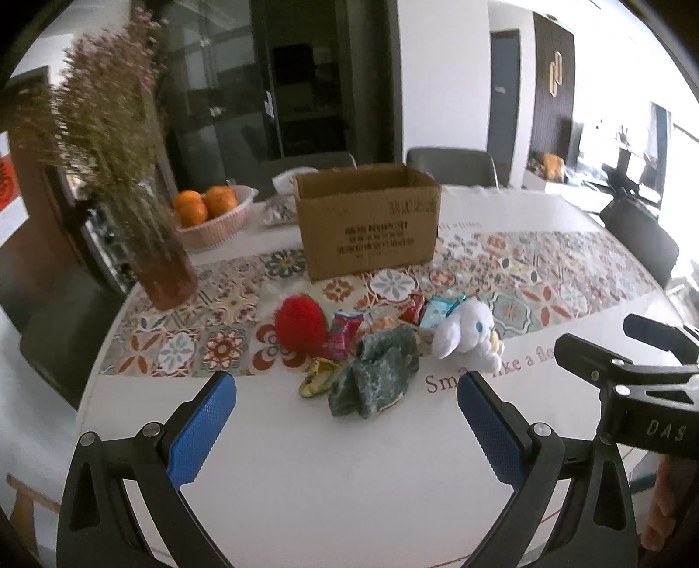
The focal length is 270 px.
What is the depth value of pixel (x=153, y=392)? I need it in millimetres. Answer in a sentence. Seen from the camera, pixel (x=153, y=392) lies at a depth of 313 mm.
distance camera pixel (x=338, y=250)
I need it in millimetres. Answer in a sentence. In this image, the depth of pixel (x=338, y=250) is roughly 432 mm.
Who's closer to the camera, pixel (x=229, y=209) or pixel (x=479, y=296)? Answer in a sentence. Between pixel (x=229, y=209) and pixel (x=479, y=296), the one closer to the camera is pixel (x=479, y=296).
Give me the direct distance from pixel (x=338, y=250) to pixel (x=479, y=296). I need it in millimetres. Answer in a sentence. The vector from pixel (x=338, y=250) to pixel (x=479, y=296) has a length of 251 mm.
In this picture, how far from the camera is pixel (x=334, y=118)? I need it in millimetres. Answer in a sentence. Judging by eye, pixel (x=334, y=118) is 1476 mm from the camera.
Nearer to camera: pixel (x=404, y=465), or pixel (x=327, y=83)? Answer in a sentence. Comparing how far pixel (x=404, y=465) and pixel (x=327, y=83) are from the camera, the nearer is pixel (x=404, y=465).
